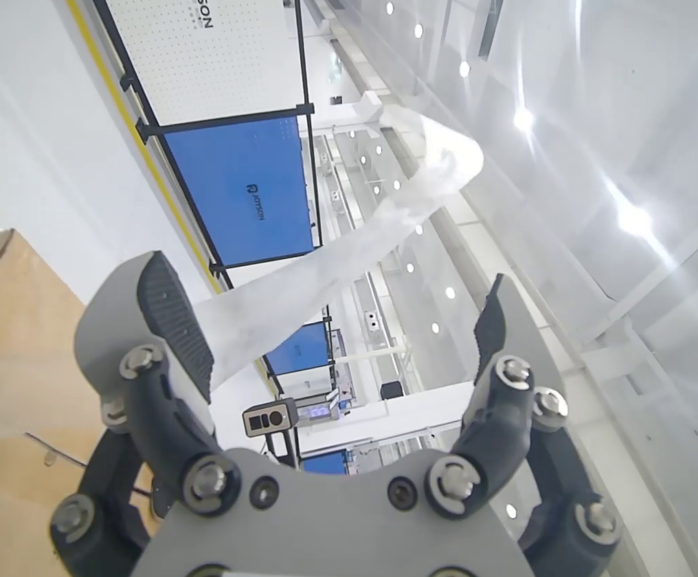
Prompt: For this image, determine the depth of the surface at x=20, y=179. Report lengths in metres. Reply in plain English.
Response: Depth: 1.02 m.

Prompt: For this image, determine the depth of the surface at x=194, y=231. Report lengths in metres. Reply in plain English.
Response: Depth: 2.84 m.

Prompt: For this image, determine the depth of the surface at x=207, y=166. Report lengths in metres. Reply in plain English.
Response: Depth: 2.39 m.

